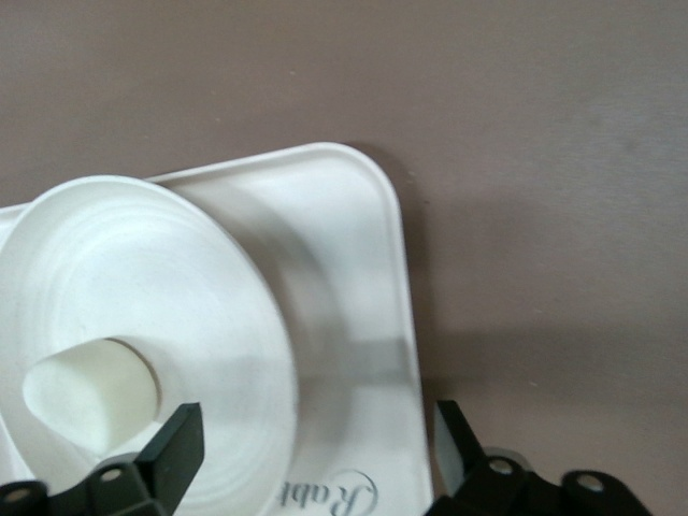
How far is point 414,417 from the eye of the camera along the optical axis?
0.181 m

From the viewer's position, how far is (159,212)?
206mm

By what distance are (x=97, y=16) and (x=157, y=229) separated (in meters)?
0.120

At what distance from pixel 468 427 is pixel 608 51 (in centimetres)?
14.3

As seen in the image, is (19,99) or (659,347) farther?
(19,99)

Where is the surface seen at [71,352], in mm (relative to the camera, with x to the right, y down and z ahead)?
(-140, 47, 209)

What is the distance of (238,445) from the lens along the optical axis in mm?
214

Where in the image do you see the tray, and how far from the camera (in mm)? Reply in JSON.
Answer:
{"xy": [356, 237], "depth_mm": 179}

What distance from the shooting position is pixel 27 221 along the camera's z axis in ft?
0.706

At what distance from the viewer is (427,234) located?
0.586 feet

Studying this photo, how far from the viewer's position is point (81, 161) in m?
0.234

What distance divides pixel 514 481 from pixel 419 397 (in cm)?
8.1

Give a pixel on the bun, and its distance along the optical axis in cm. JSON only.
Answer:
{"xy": [86, 392], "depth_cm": 19.5}

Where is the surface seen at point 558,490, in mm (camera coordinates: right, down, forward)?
(52, 57, 102)

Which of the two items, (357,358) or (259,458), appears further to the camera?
(259,458)

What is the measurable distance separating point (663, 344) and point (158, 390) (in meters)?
0.237

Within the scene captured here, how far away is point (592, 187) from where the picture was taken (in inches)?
6.19

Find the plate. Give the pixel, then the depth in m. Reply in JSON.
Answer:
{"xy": [161, 270], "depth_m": 0.217}

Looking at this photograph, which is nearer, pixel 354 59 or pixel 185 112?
pixel 354 59

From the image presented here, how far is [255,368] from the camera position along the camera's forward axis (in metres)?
0.205
